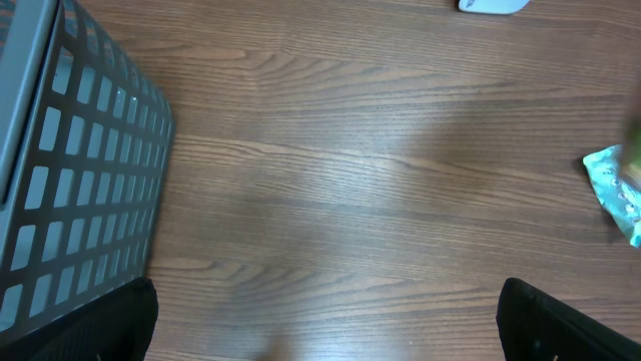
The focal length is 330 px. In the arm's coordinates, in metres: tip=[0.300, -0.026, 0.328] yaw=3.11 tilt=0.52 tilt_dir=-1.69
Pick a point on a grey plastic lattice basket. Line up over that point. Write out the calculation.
Grey plastic lattice basket: pixel (87, 125)
Spot straight below the gripper: (306, 222)
Gap right in the picture ≈ -0.161 m
Gap up in the picture ≈ 0.080 m
Picture right, in the arm's axes = (cos(yaw), sin(yaw)) = (cos(3.11), sin(3.11)) = (-1.000, 0.032)
Picture up, in the arm's axes = (-sin(yaw), cos(yaw)) = (-0.032, -1.000)
Move = gap right · picture right + gap up · picture up = -0.161 · (-1.000, 0.032) + 0.080 · (-0.032, -1.000) = (0.158, -0.085) m
Target = tip + move = (0.300, -0.026) + (0.158, -0.085) = (0.458, -0.111) m
Distance to move = √(0.158² + (-0.085)²) = 0.179 m
Lined up before the move (within 0.02 m)? 0.179 ≥ 0.02, so no
